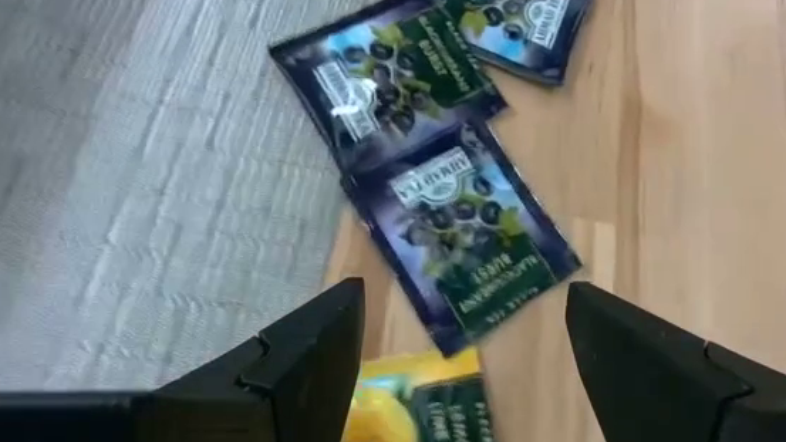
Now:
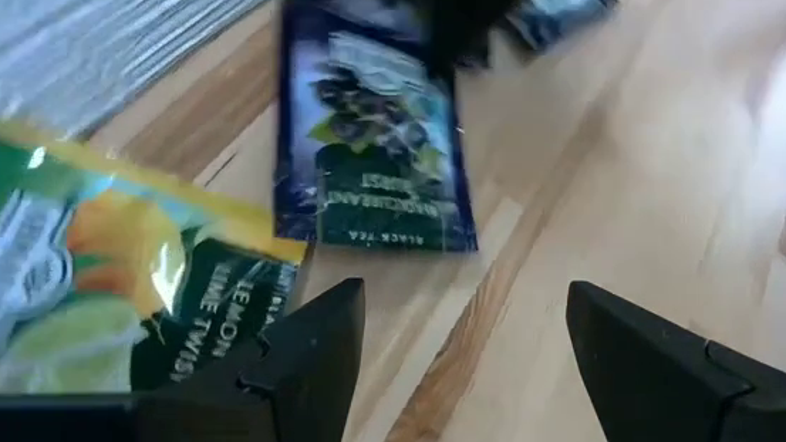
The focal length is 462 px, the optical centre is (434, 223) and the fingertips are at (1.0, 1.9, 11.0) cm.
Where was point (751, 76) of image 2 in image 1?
out of view
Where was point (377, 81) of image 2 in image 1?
[442, 194]
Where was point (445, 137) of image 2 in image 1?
[509, 188]
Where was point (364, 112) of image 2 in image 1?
[447, 228]
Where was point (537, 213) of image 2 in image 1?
[624, 214]
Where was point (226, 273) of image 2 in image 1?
[438, 406]
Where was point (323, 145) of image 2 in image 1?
[435, 275]
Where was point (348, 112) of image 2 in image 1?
[437, 237]
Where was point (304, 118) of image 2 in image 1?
[413, 266]
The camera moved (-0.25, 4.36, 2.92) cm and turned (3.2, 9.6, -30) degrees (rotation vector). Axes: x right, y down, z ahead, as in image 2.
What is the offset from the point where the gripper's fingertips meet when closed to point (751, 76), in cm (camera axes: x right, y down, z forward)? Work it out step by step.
In image 1: out of view, so can't triangulate
Depth by eye ≈ 25.6 cm
Right of the camera ≈ 17.8 cm
Down from the camera ≈ -8.3 cm
From the fingertips = (right, down, depth) - fingertips = (17.8, -8.3, 25.6) - (1.0, 1.9, 11.0) = (16.8, -10.2, 14.6) cm
Between the fingers? no
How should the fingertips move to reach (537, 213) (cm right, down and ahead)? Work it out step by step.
In image 1: (624, 214)
Lens distortion: small
With the camera's turn undone = (624, 214) rotated by (-3.2, -9.6, 30) degrees = (517, 311)
Disparity in y = 311 - 213 = 98 px
Pixels from centre = 311 - 223 = 88 px
Depth = (focal length * move down - pixels from centre * move ahead) / disparity = (462 * 4.36 - 88 * 2.92) / 98 = (2014.32 - 256.96) / 98 = 1757.36 / 98 = 17.9 cm
Right of the camera = (x - centre x) * depth / focal length = (537 - 434) * 17.9 / 462 = 4.0 cm
Down from the camera = (y - centre y) * depth / focal length = (213 - 223) * 17.9 / 462 = -0.4 cm
From the fingertips = (right, down, depth) - fingertips = (4.0, -0.4, 17.9) - (1.0, 1.9, 11.0) = (3.0, -2.3, 6.9) cm
Between the fingers? no
